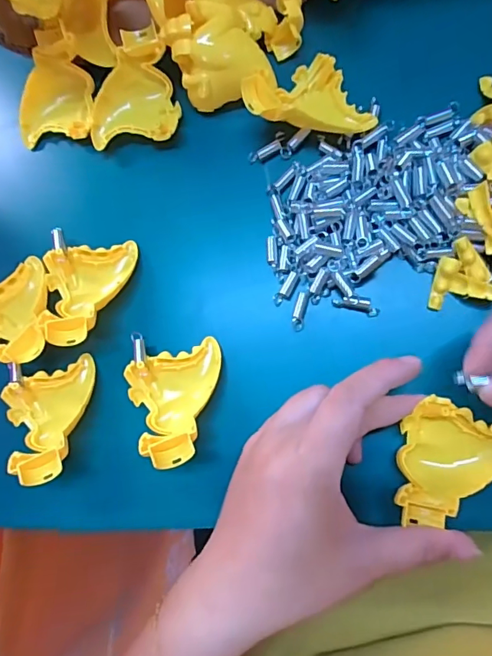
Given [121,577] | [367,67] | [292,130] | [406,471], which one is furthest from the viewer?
[121,577]

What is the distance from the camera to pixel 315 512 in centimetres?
21.3

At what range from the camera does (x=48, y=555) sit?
0.40m

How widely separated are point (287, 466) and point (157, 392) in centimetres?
10.7

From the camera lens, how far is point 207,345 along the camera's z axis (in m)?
0.29

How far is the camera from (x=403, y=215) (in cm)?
26.7

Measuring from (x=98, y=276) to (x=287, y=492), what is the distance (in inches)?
7.23

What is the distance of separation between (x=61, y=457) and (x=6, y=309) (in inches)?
4.44

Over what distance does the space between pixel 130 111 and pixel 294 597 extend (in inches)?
11.86

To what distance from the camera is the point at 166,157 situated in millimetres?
310

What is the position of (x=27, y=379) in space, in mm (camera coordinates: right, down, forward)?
(-138, 33, 296)

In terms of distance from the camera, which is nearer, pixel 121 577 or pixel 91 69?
pixel 91 69

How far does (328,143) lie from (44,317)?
204 mm

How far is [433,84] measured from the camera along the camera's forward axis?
33.4 centimetres

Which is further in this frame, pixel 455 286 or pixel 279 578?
pixel 455 286

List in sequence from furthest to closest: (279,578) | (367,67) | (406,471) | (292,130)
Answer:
(367,67) > (292,130) > (406,471) > (279,578)

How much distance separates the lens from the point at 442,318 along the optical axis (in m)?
0.27

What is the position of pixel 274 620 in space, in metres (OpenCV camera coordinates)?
(0.013, 0.132, 0.211)

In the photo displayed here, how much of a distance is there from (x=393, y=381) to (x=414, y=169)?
0.13m

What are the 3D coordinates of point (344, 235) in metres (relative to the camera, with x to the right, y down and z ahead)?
(0.058, -0.054, 0.274)

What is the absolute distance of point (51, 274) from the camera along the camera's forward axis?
0.990ft

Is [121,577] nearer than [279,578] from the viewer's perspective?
No

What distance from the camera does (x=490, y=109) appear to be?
26.2 cm
